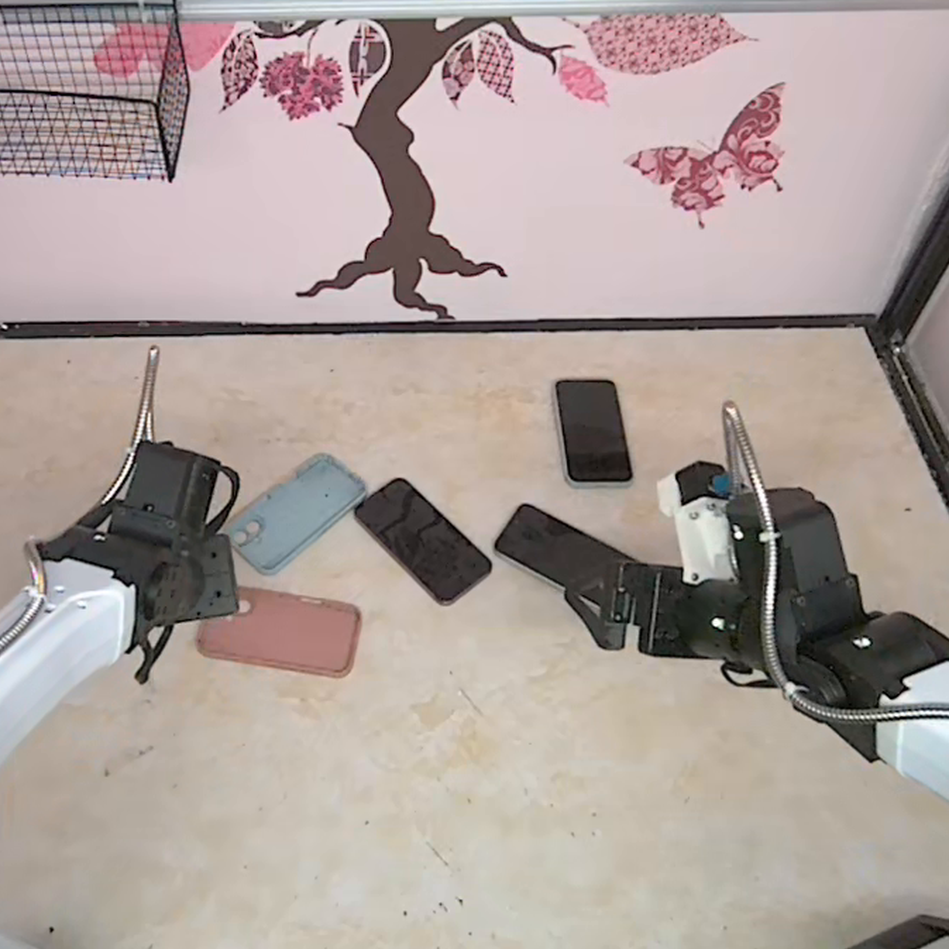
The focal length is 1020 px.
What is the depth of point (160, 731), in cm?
92.1
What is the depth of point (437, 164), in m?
1.13
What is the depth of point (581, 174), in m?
1.14
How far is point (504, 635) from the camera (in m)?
0.98
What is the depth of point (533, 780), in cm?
89.0
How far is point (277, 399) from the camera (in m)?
1.17
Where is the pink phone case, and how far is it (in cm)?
(592, 444), 114.0 cm
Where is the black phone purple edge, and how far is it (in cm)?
(443, 573), 100.1 cm
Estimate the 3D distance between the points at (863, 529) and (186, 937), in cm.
76.3
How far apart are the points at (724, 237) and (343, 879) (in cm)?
81.9
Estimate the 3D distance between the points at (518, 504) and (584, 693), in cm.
21.3
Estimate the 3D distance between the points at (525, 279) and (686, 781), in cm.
60.7
